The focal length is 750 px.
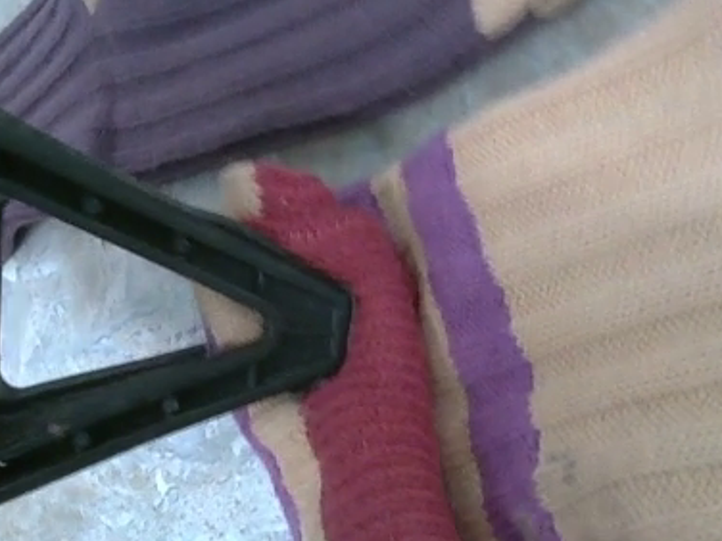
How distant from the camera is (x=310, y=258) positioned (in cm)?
13.0

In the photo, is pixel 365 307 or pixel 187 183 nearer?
pixel 365 307

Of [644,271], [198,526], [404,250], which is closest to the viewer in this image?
[644,271]

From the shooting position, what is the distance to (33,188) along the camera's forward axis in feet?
0.331

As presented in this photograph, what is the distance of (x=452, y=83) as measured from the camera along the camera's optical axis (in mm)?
150

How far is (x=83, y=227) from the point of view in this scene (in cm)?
10.6

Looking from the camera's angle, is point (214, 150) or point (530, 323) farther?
point (214, 150)

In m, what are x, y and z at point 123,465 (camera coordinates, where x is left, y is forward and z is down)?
(0.062, 0.189, 0.051)

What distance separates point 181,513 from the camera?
0.172 meters

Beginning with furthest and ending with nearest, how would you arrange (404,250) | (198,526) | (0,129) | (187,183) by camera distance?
(187,183), (198,526), (404,250), (0,129)

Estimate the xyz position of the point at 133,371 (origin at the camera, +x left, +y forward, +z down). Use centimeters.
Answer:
(4.1, 13.1, 1.8)

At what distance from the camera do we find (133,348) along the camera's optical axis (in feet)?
0.645

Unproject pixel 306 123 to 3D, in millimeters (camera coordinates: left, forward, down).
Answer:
(12, 160, -30)

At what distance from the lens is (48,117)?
0.223 meters

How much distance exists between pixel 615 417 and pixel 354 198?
61 mm

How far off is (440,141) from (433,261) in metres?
0.021

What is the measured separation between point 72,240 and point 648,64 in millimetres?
169

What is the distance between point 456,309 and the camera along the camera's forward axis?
131 mm

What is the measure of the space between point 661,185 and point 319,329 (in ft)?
0.185

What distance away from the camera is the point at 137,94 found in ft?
0.644

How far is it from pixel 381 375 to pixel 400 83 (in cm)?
5.3

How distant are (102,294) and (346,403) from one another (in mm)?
114

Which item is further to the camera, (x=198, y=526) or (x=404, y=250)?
(x=198, y=526)
